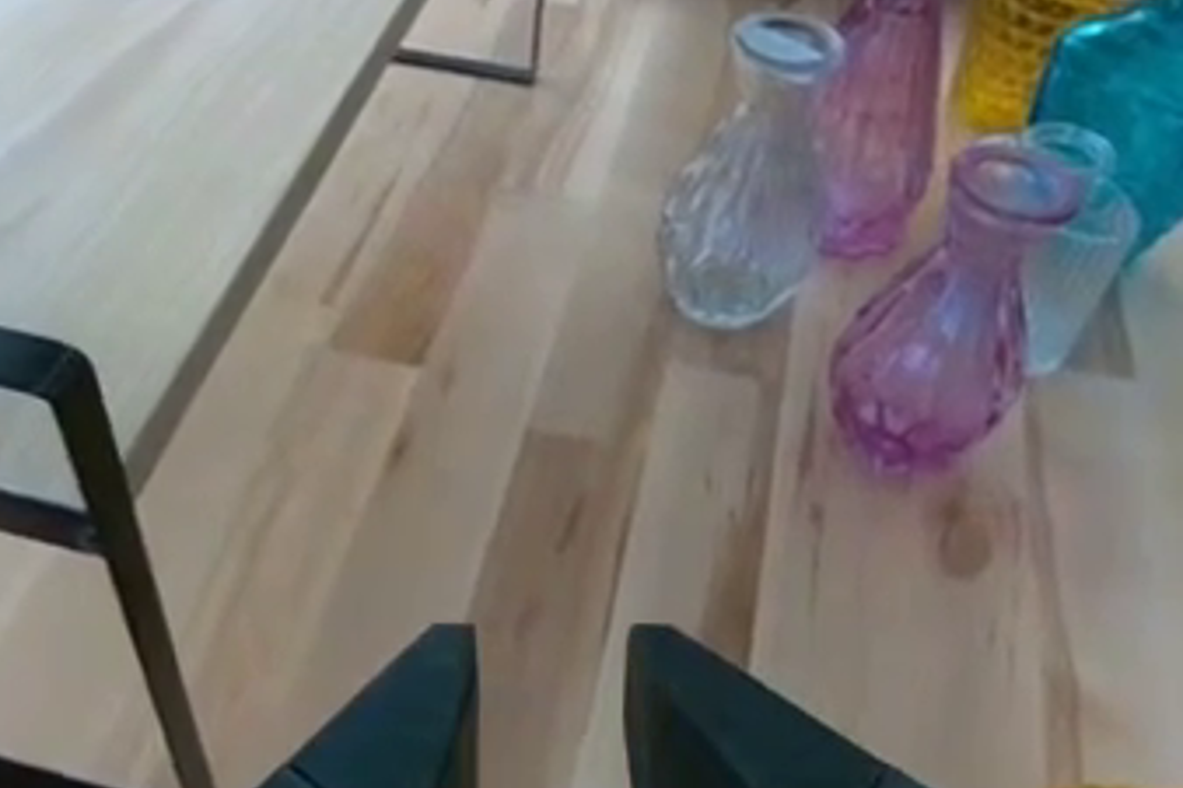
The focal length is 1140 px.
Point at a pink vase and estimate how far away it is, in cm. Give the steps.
Location: (925, 362)
Opposite edges: (866, 462), (1059, 166)
Size in pixels = √((1059 - 866)² + (462 - 166)²) = 353 px
True size ≈ 11.1 cm
Distance = focal length · true size / size in pixels = 1140 · 11.1 / 353 = 35.8 cm
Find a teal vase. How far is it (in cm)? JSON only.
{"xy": [1167, 71], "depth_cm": 40.7}
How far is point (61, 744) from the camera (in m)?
0.323
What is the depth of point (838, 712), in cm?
33.9
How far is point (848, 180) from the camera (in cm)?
45.3
